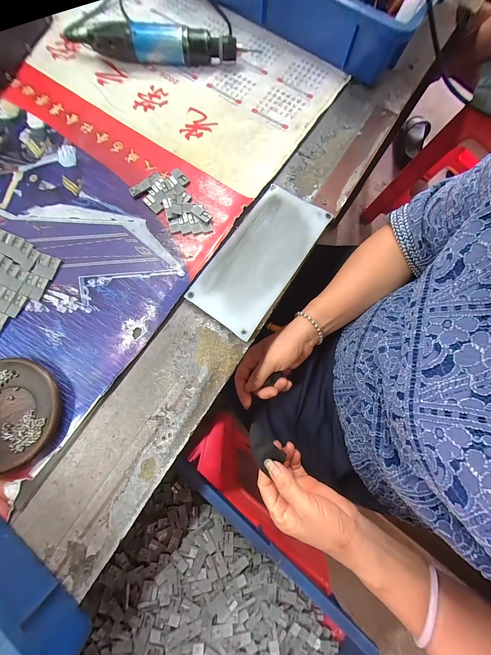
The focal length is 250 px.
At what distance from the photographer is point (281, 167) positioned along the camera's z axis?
13.79 inches

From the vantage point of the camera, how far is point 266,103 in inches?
14.96

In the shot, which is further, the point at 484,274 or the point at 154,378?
the point at 154,378

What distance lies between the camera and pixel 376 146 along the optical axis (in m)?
0.36

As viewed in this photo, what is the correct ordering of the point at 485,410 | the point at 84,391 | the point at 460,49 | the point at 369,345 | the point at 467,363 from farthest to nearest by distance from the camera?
the point at 460,49 > the point at 369,345 > the point at 84,391 > the point at 467,363 > the point at 485,410

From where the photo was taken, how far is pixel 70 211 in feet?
1.09

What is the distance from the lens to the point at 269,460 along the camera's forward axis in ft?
0.97

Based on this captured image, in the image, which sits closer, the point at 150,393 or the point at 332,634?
the point at 150,393

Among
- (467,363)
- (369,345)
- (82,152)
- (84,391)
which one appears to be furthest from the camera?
(82,152)

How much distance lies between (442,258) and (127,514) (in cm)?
41.0

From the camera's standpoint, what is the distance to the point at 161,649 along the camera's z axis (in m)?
0.33

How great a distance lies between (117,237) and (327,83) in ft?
1.28

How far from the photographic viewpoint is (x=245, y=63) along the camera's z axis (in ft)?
1.32

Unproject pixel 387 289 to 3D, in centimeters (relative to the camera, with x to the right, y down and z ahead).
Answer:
(20.0, -5.3, 35.6)

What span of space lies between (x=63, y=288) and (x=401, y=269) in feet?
1.45

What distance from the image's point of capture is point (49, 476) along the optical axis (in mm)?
267

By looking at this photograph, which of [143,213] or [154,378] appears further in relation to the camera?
[143,213]

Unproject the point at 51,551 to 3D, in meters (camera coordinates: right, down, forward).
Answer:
(-0.195, 0.225, 0.254)

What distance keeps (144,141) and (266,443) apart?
1.458ft

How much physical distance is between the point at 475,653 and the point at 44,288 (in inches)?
21.98

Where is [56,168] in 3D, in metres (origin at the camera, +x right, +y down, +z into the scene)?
(-0.261, -0.219, 0.348)

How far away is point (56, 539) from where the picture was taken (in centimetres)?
25.7

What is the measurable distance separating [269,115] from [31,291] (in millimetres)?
409
